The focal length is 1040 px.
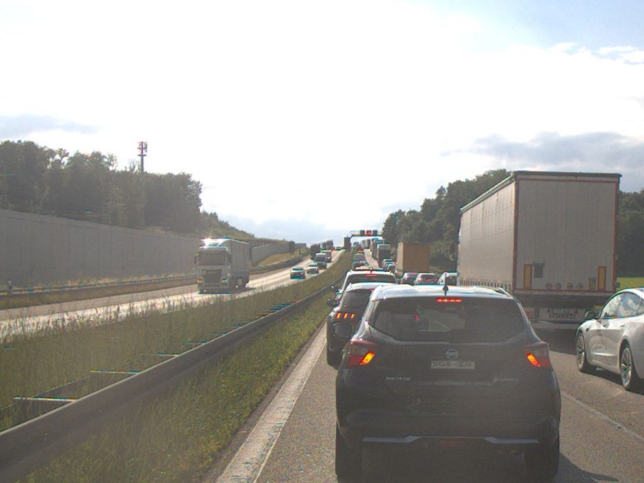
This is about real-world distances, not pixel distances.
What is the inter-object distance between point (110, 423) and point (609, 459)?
13.7ft

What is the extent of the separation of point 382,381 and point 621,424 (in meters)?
4.78

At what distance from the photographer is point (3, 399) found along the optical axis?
24.2 ft

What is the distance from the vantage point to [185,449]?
28.0ft

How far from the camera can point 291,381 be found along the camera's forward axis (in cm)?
1523

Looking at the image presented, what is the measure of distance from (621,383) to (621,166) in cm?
1059

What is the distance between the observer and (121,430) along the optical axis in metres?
8.07

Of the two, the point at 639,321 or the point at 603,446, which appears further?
the point at 639,321

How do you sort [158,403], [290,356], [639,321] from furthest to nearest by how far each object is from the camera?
[290,356], [639,321], [158,403]

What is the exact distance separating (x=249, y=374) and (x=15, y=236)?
6534cm

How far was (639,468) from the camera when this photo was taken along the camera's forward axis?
8.23 m

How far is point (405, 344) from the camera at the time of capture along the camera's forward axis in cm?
729

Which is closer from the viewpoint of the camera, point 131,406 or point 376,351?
point 376,351

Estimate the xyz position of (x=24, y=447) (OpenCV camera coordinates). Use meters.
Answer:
(-1.62, 1.07, 5.72)

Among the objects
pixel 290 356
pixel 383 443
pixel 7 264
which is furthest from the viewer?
pixel 7 264

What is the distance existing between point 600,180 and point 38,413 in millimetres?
20196

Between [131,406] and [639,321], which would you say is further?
[639,321]

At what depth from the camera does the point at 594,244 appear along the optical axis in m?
24.8

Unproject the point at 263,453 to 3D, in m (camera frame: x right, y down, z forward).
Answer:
(-0.51, 1.76, 9.04)

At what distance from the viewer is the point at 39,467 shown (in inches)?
224

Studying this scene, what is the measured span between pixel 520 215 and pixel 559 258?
139 centimetres

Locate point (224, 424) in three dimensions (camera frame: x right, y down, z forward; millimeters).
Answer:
(-974, 1745, 10351)

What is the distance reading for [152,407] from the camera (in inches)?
357
